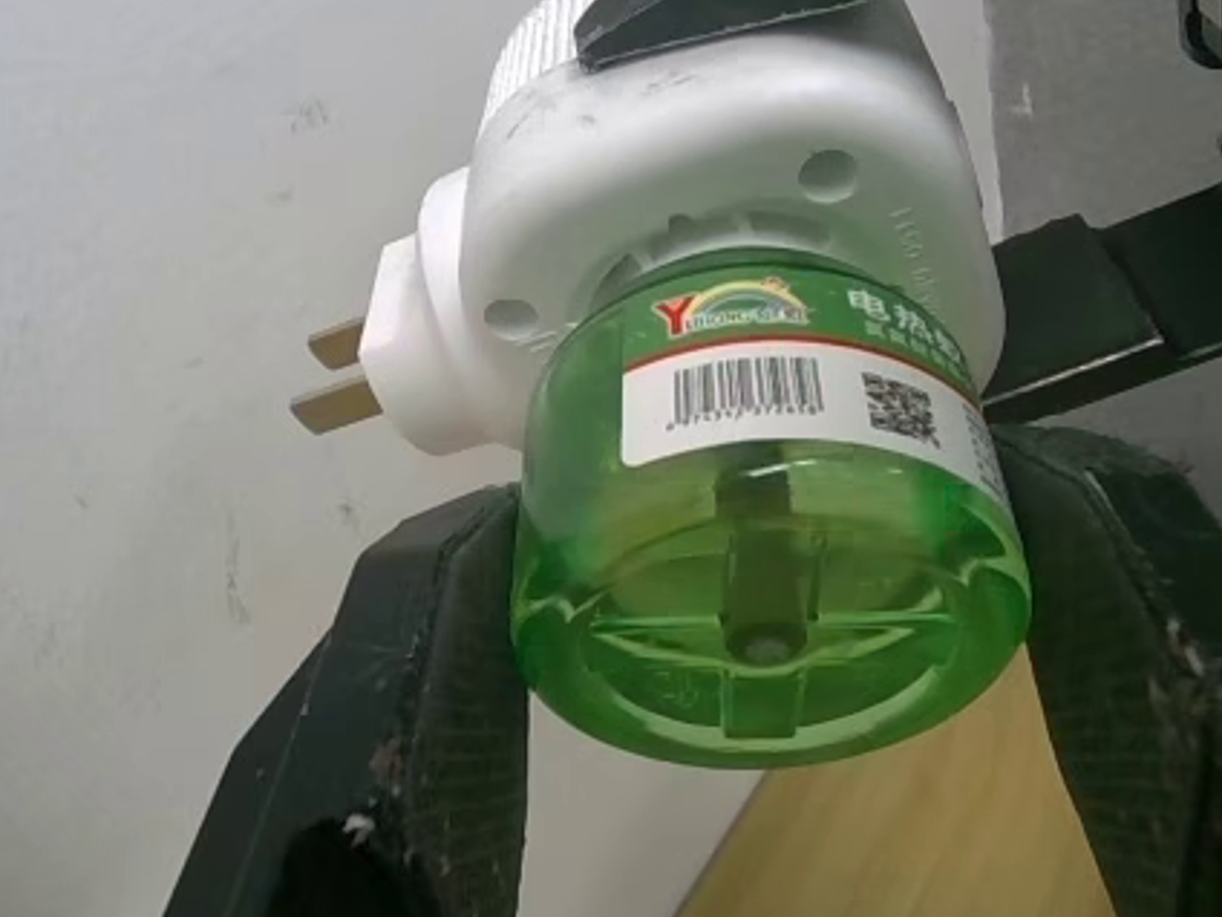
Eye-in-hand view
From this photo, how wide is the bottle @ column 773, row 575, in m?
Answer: Approximately 0.037 m.
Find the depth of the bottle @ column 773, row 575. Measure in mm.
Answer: Roughly 85 mm.
